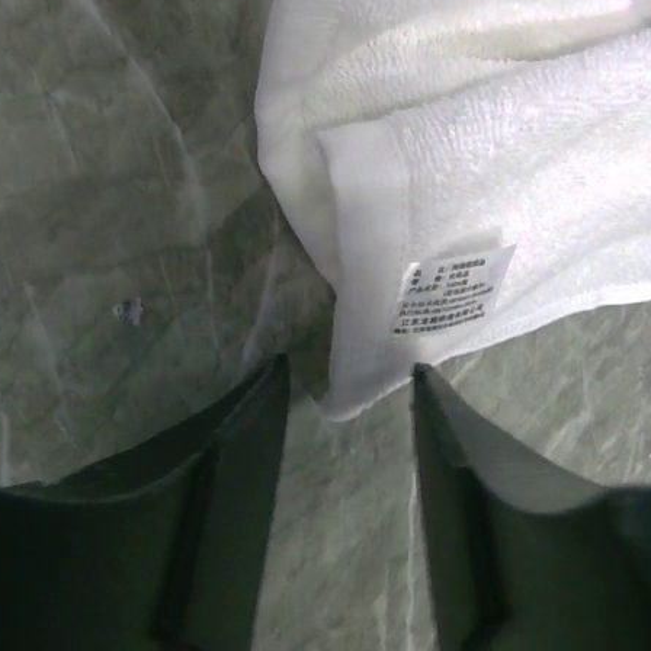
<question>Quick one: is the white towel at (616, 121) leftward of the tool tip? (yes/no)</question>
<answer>No</answer>
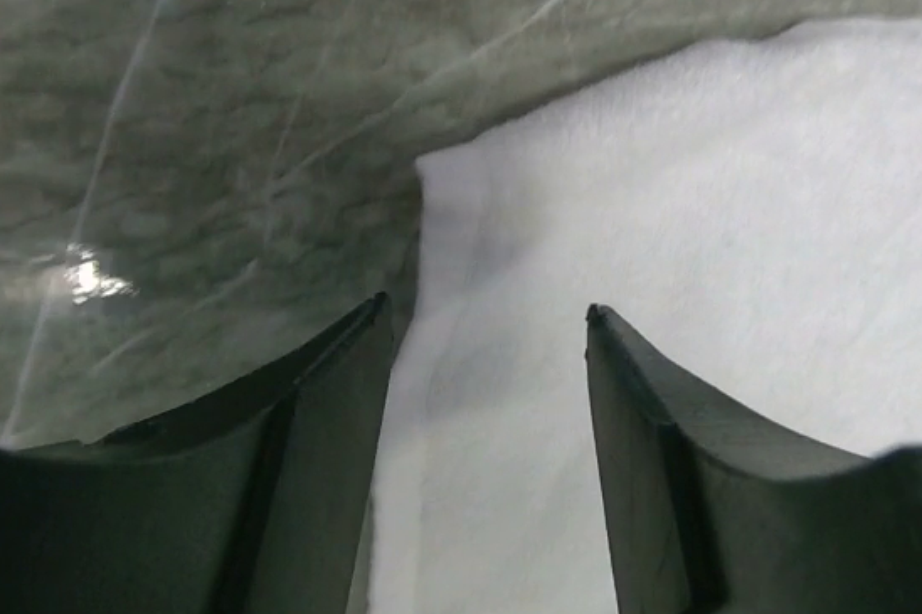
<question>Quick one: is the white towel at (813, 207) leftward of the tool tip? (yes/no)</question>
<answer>No</answer>
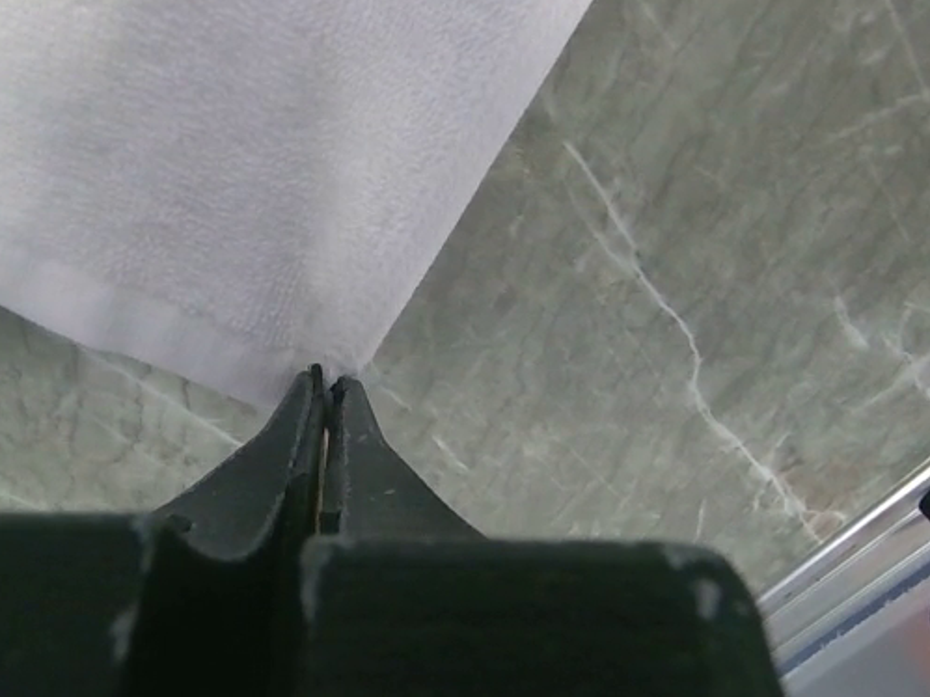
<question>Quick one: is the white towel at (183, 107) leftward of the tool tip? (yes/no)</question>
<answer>Yes</answer>
